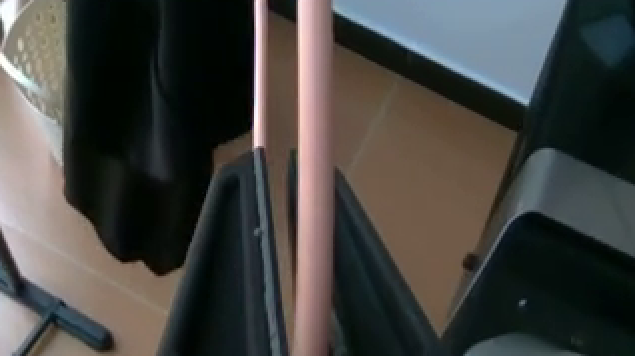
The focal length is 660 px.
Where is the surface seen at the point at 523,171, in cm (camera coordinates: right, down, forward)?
(12.8, -0.4, 43.4)

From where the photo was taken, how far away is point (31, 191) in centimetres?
131.3

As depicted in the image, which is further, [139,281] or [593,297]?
[139,281]

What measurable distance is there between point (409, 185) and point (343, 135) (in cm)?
19.2

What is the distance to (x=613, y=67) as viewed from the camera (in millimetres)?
481

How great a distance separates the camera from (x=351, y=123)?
160.8cm

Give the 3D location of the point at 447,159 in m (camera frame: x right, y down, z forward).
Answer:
(0.303, -0.044, 1.614)

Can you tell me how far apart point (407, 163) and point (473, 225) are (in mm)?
206

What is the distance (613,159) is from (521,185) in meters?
0.064

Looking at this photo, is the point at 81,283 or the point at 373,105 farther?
the point at 373,105

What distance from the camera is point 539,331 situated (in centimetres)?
39.6

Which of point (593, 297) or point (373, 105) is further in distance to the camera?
point (373, 105)

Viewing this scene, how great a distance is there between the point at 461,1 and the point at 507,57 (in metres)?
0.174

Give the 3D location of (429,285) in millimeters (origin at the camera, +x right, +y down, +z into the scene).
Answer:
(234, 230, 1429)

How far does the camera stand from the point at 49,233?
1276mm

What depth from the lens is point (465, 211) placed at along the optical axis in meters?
1.550

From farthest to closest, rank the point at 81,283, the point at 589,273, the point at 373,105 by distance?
the point at 373,105, the point at 81,283, the point at 589,273

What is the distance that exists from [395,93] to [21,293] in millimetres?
1008

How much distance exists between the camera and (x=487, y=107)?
1.678 m

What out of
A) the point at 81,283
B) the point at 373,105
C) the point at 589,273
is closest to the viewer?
the point at 589,273

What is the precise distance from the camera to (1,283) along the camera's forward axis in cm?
117.7

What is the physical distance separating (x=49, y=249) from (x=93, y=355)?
0.786 feet

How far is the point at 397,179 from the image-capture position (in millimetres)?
1553
